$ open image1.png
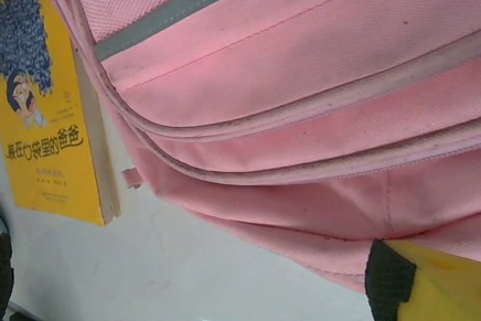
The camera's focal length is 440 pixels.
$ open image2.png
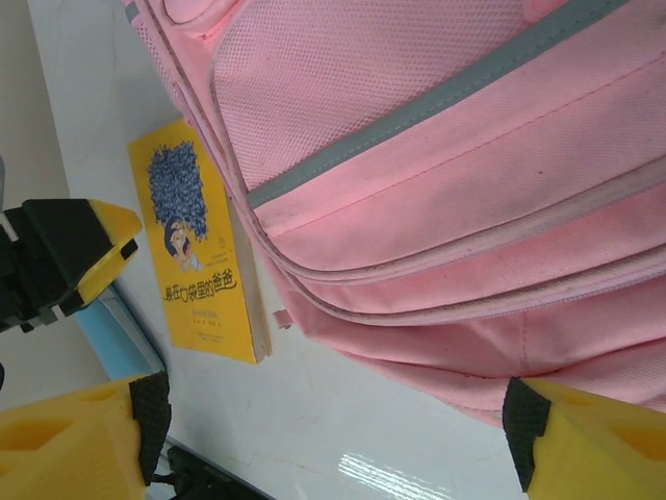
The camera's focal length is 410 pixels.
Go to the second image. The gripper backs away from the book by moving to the right.
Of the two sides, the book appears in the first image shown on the left.
